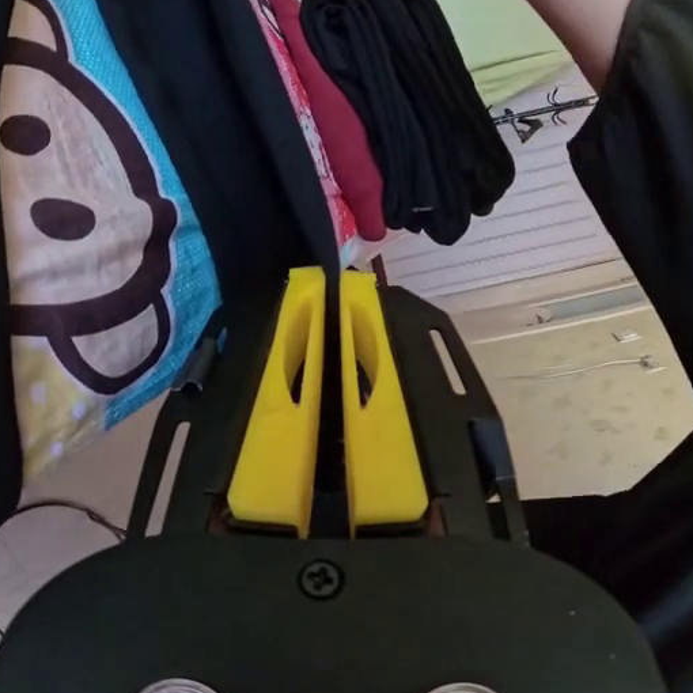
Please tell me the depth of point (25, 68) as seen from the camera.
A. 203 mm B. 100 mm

B

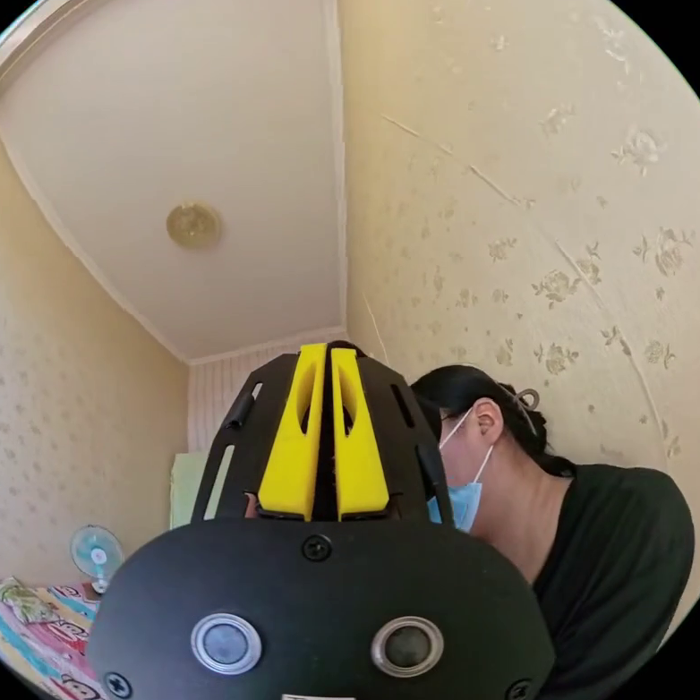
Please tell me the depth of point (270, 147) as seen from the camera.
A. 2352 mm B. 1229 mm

B

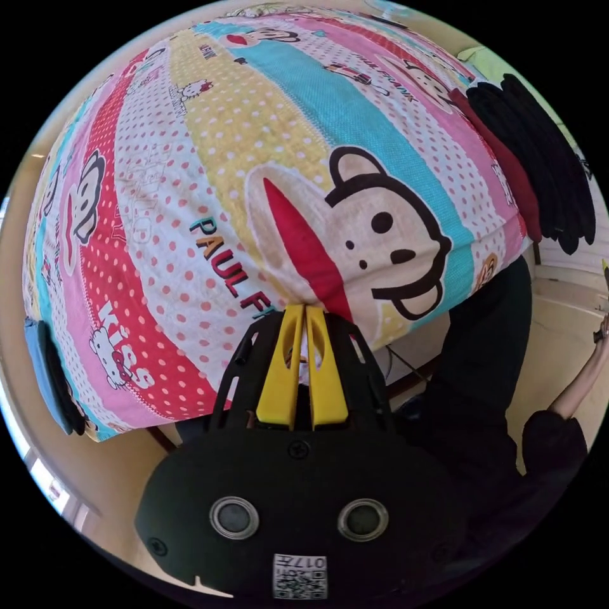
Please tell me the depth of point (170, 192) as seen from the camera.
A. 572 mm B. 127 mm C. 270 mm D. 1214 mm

B

